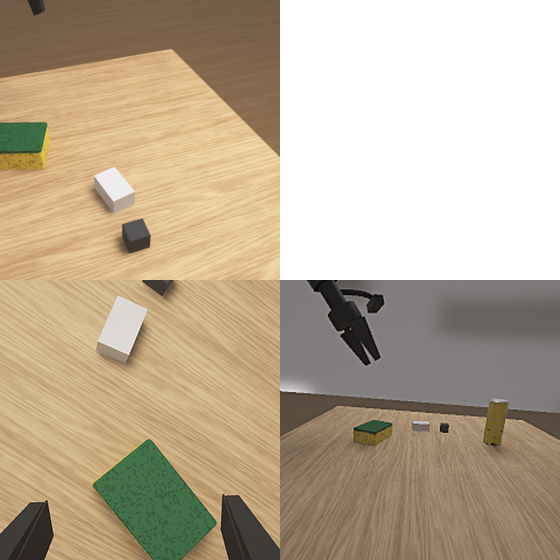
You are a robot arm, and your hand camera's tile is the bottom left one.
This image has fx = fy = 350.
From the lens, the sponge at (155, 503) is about 311 mm away.
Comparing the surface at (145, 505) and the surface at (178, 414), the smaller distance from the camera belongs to the surface at (145, 505).
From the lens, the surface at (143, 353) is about 375 mm away.
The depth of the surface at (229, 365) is 391 mm.
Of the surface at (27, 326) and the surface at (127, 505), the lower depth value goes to the surface at (127, 505).
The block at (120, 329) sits 347 mm from the camera.
